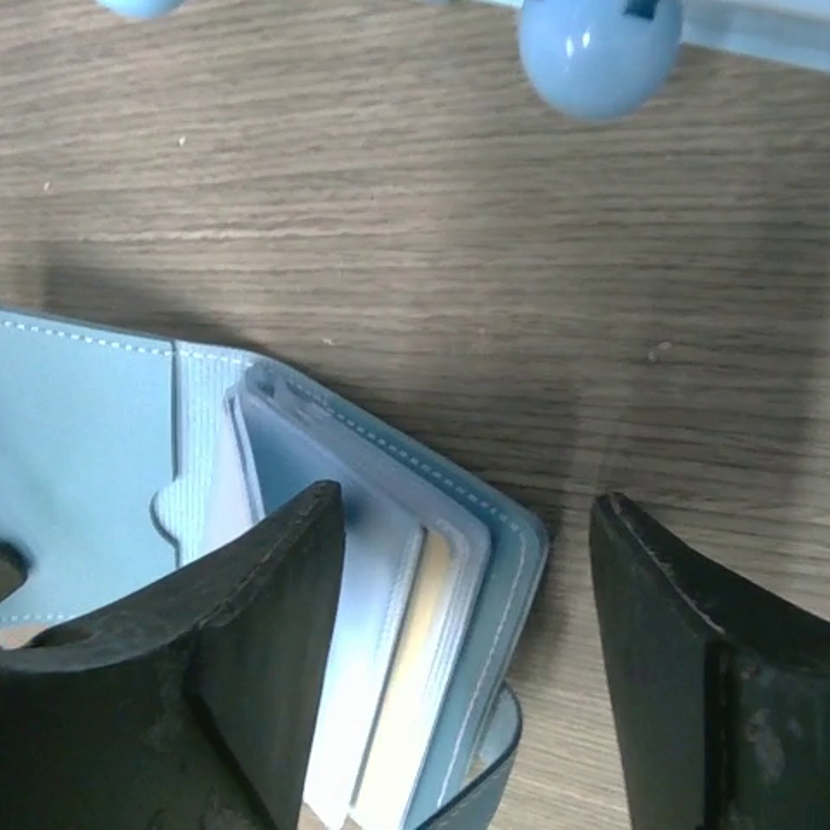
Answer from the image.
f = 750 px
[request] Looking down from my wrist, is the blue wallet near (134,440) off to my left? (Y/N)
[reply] Y
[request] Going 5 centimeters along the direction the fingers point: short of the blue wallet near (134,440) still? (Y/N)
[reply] N
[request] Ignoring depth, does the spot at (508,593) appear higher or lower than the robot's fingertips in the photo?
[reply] lower
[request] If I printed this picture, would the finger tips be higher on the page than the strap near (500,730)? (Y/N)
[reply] Y
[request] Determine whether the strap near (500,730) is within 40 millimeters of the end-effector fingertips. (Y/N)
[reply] N
